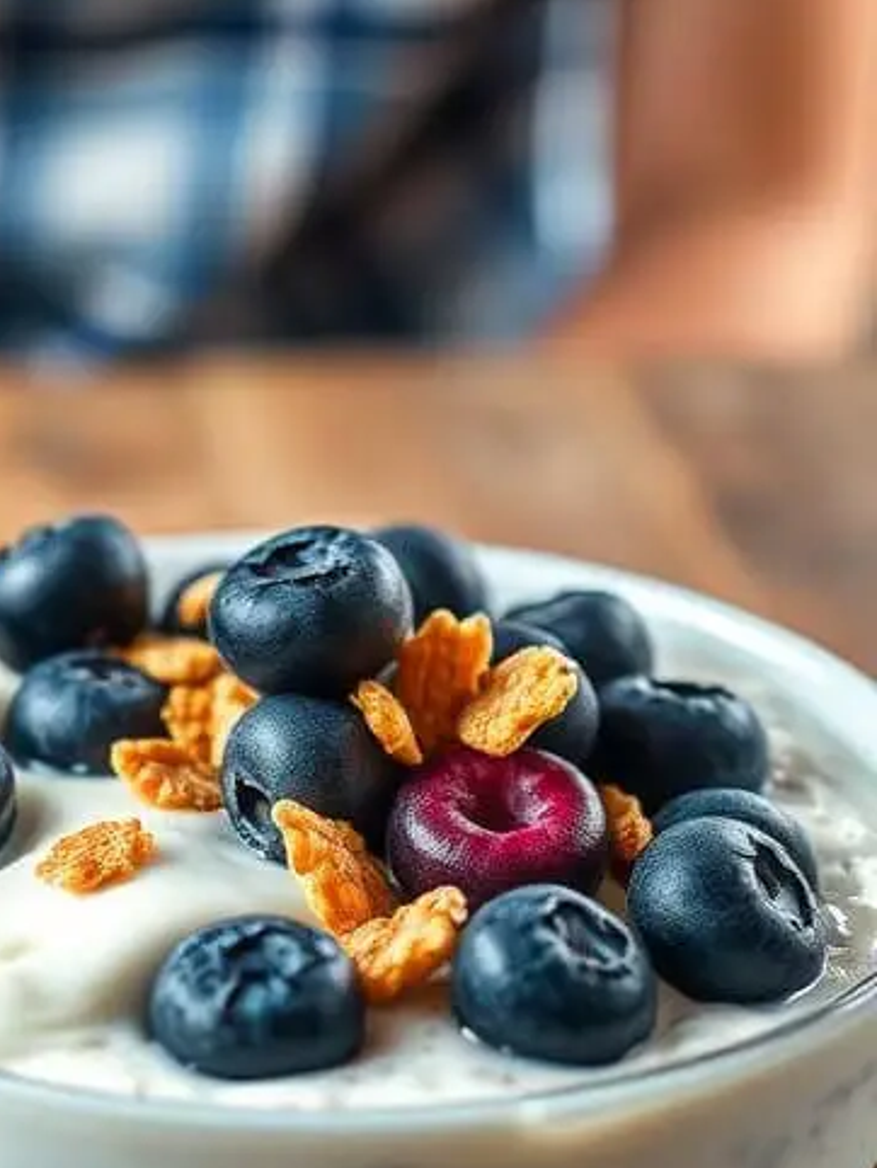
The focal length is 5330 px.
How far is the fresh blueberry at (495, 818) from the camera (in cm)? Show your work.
Endpoints: (387, 828), (604, 828)
Physical span ≈ 2.0 cm
Span in the image = 604 − 387 = 217 px
Depth = focal length × physical span ÷ span in the image = 5330 × 2.0 ÷ 217 = 49.1 cm
